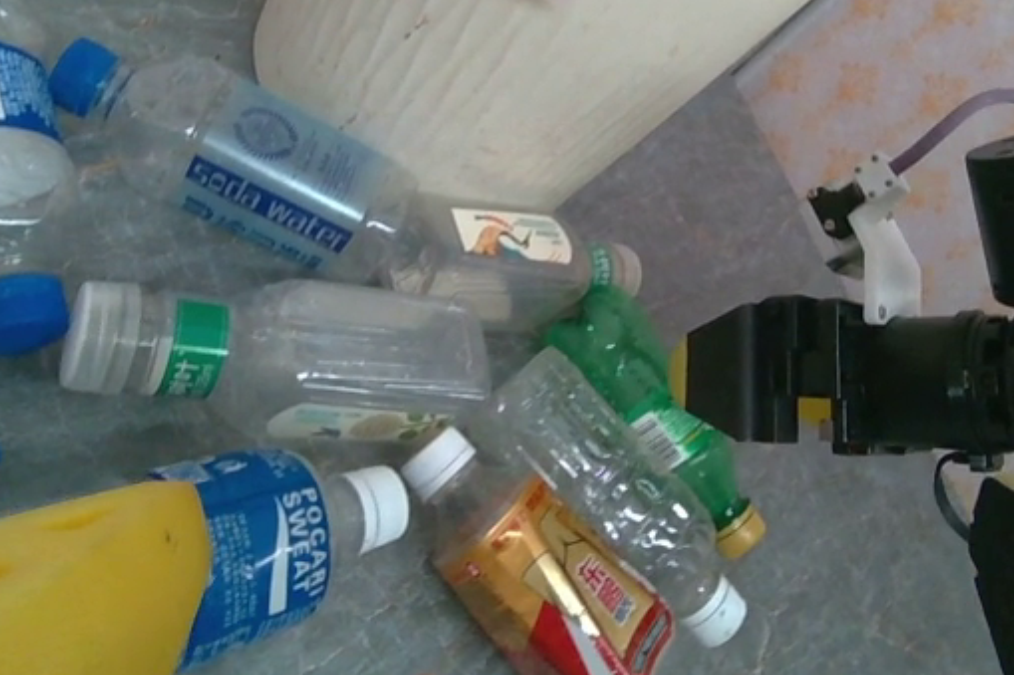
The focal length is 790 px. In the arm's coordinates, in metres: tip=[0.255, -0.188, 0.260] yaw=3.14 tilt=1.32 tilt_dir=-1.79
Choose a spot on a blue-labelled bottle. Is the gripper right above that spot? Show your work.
Blue-labelled bottle: pixel (275, 546)
Where the gripper would land: below the image
Error right in the image ~ 0.020 m
Error up in the image ~ 0.063 m
Image right, in the arm's axes = (cos(yaw), sin(yaw)) = (cos(3.14), sin(3.14)) = (-1.000, 0.002)
Image up, in the arm's axes = (-sin(yaw), cos(yaw)) = (-0.002, -1.000)
Move = error right * image right + error up * image up = 0.020 * (-1.000, 0.002) + 0.063 * (-0.002, -1.000) = (-0.020, -0.063) m
Goal = tip + move = (0.255, -0.188) + (-0.020, -0.063) = (0.235, -0.251) m
Distance to move = sqrt((-0.020)**2 + (-0.063)**2) = 0.066 m
Lined up (within 0.02 m)? 0.066 >= 0.02, so no
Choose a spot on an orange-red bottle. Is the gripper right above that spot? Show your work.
Orange-red bottle: pixel (554, 576)
Where the gripper would land: below the image
Error right in the image ~ 0.132 m
Error up in the image ~ 0.081 m
Image right, in the arm's axes = (cos(yaw), sin(yaw)) = (cos(3.14), sin(3.14)) = (-1.000, 0.002)
Image up, in the arm's axes = (-sin(yaw), cos(yaw)) = (-0.002, -1.000)
Move = error right * image right + error up * image up = 0.132 * (-1.000, 0.002) + 0.081 * (-0.002, -1.000) = (-0.132, -0.081) m
Goal = tip + move = (0.255, -0.188) + (-0.132, -0.081) = (0.123, -0.269) m
Distance to move = sqrt((-0.132)**2 + (-0.081)**2) = 0.155 m
Lined up (within 0.02 m)? 0.155 >= 0.02, so no
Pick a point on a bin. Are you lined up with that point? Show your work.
Bin: pixel (485, 8)
Where the gripper would land: below the image
Error right in the image ~ 0.016 m
Error up in the image ~ 0.261 m
Image right, in the arm's axes = (cos(yaw), sin(yaw)) = (cos(3.14), sin(3.14)) = (-1.000, 0.002)
Image up, in the arm's axes = (-sin(yaw), cos(yaw)) = (-0.002, -1.000)
Move = error right * image right + error up * image up = 0.016 * (-1.000, 0.002) + 0.261 * (-0.002, -1.000) = (-0.017, -0.261) m
Goal = tip + move = (0.255, -0.188) + (-0.017, -0.261) = (0.238, -0.449) m
Distance to move = sqrt((-0.017)**2 + (-0.261)**2) = 0.262 m
Lined up (within 0.02 m)? 0.262 >= 0.02, so no
